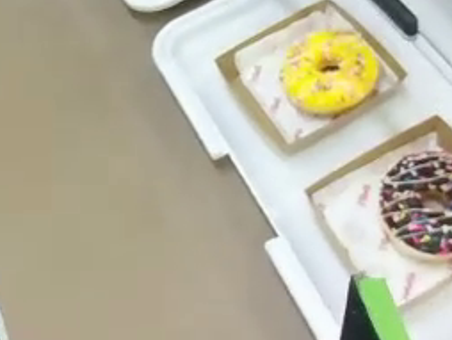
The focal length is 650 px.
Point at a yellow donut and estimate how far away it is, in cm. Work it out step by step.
Location: (333, 64)
Opposite edges: (282, 73), (378, 73)
Size in the image = 378 - 282 = 96 px
Actual size: about 9.2 cm
Distance = focal length * actual size / size in the image = 650 * 9.2 / 96 = 62.3 cm
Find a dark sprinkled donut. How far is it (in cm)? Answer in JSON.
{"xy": [435, 198], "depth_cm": 48.2}
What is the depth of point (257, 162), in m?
0.588
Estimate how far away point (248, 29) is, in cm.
67.6
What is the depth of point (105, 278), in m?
0.568
